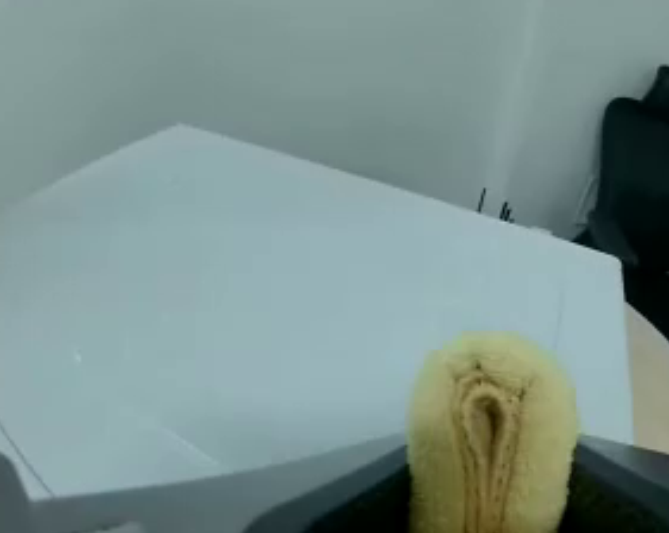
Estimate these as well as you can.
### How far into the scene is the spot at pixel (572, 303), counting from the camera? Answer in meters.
Around 0.18 meters.

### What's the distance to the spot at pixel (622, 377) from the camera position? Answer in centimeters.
Roughly 14 centimeters from the viewpoint.

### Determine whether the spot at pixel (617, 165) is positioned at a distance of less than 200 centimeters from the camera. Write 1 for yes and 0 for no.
1

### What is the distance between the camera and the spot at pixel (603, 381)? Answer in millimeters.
It's roughly 137 millimeters from the lens.

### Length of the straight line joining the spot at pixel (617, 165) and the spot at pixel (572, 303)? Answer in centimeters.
104 centimeters or so.

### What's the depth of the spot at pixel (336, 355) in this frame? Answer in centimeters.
Looks like 17 centimeters.

